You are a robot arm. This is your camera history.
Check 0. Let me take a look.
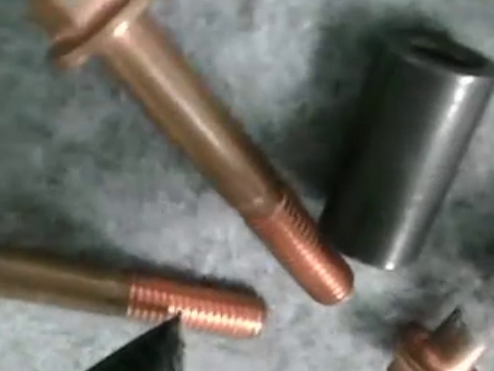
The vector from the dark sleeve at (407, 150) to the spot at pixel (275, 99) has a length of 23 mm.
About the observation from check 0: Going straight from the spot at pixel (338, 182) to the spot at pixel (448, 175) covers 17 mm.
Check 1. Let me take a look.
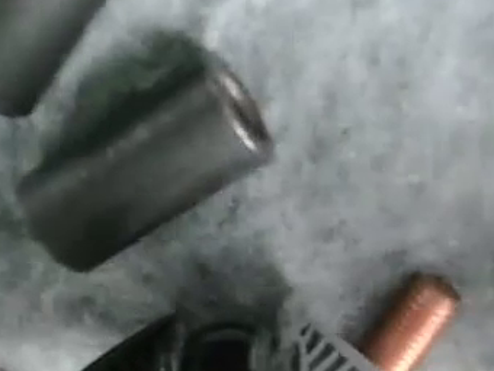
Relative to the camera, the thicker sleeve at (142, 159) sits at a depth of 86 mm.
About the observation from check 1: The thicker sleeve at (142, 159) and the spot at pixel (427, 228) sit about 43 mm from each other.
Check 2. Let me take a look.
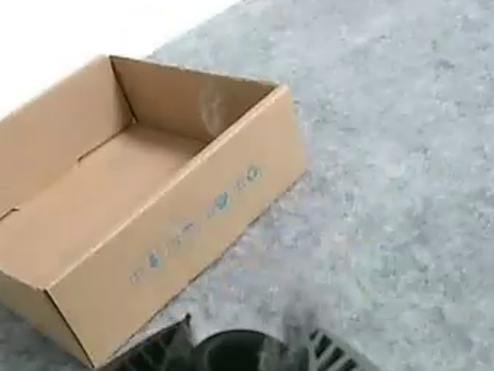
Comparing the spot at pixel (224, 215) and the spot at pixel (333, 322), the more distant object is the spot at pixel (224, 215).
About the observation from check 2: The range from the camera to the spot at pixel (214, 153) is 291 mm.
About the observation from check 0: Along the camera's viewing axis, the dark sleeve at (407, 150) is 98 mm out.
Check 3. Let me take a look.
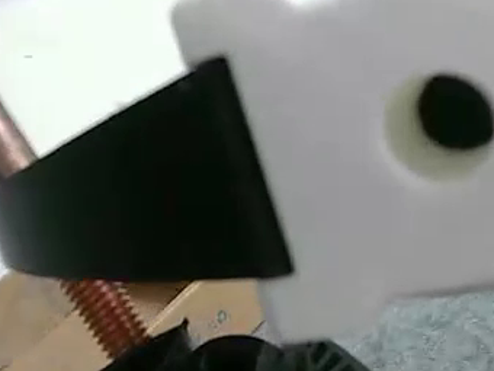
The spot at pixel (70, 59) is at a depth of 541 mm.
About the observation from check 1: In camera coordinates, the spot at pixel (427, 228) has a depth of 97 mm.
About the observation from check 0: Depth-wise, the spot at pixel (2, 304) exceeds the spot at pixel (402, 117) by 34 mm.
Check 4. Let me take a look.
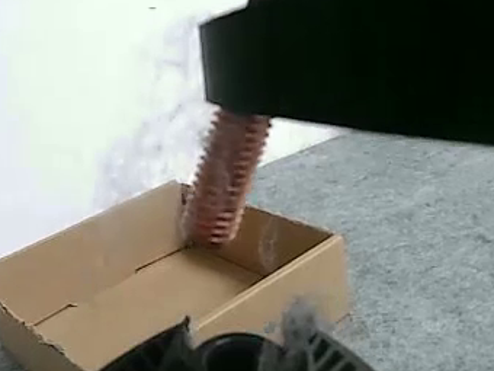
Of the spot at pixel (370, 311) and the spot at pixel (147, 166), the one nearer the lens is the spot at pixel (370, 311).
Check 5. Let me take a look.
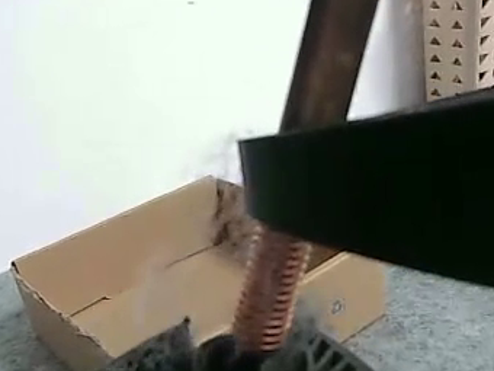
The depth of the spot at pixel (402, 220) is 80 mm.
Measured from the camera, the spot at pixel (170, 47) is 521 mm away.
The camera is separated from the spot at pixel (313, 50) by 103 mm.
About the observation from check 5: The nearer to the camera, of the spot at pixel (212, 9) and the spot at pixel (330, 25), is the spot at pixel (330, 25).
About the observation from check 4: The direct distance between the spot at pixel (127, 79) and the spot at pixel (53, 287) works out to 190 mm.
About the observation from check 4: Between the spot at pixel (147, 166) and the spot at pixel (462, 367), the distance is 316 mm.
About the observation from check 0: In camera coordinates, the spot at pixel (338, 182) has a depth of 108 mm.
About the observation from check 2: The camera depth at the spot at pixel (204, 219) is 296 mm.
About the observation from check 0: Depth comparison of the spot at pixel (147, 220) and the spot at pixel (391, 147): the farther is the spot at pixel (147, 220).
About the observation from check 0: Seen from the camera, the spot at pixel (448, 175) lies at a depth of 100 mm.
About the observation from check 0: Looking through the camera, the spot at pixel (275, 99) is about 108 mm away.
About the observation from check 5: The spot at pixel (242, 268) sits 437 mm from the camera.
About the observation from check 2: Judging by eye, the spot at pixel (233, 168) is 303 mm from the camera.
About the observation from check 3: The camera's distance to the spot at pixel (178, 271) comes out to 85 mm.
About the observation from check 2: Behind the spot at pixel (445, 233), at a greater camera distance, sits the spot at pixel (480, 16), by 165 mm.
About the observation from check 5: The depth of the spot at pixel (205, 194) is 455 mm.
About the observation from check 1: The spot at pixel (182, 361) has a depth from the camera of 110 mm.
